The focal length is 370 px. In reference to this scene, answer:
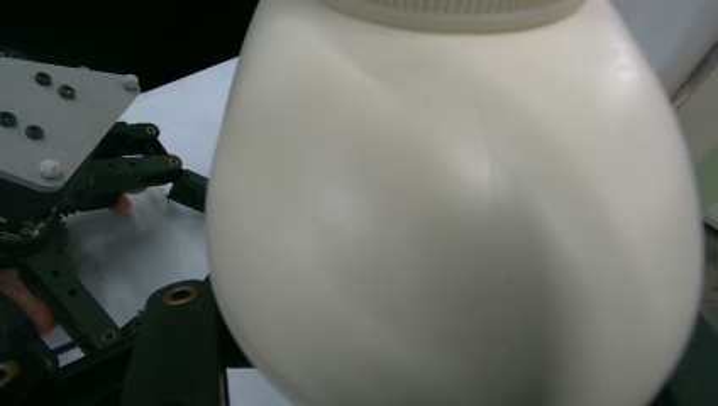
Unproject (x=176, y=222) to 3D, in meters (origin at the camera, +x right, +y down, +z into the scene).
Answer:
(-0.120, 0.013, 0.242)

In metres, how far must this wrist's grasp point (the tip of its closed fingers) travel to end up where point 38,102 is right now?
0.12

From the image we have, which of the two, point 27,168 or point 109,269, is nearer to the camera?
point 27,168

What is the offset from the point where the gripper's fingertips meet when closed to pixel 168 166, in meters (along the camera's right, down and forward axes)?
(-0.116, -0.027, 0.095)

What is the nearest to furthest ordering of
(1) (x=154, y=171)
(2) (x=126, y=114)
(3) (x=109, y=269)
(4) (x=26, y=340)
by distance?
1. (4) (x=26, y=340)
2. (1) (x=154, y=171)
3. (3) (x=109, y=269)
4. (2) (x=126, y=114)

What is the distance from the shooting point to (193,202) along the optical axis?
22.1 centimetres

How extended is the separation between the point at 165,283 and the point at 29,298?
0.07 meters

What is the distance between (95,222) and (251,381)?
15.2 centimetres

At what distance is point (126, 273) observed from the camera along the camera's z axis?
220 mm

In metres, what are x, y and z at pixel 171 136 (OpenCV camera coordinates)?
(-0.147, -0.052, 0.289)

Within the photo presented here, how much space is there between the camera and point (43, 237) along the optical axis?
14.9cm

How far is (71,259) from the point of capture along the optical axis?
22.3 cm

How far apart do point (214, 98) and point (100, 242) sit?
14.9 cm

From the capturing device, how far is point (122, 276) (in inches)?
8.61

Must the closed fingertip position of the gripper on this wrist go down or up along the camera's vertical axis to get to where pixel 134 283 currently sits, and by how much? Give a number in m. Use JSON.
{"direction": "down", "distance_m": 0.041}

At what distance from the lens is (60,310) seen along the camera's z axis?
0.480ft

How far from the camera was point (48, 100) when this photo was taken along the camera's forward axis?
12.2 centimetres

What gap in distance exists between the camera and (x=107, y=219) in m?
0.24

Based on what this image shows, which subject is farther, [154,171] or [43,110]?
[154,171]

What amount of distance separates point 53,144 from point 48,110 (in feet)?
0.04

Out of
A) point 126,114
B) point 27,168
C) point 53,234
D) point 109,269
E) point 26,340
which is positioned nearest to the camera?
point 27,168

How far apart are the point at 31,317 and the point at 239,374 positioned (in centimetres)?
9.2

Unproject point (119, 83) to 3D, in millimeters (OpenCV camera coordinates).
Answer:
(-95, -47, 145)

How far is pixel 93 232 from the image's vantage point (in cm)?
23.5

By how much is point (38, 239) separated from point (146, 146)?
0.261ft

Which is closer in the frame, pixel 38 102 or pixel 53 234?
pixel 38 102
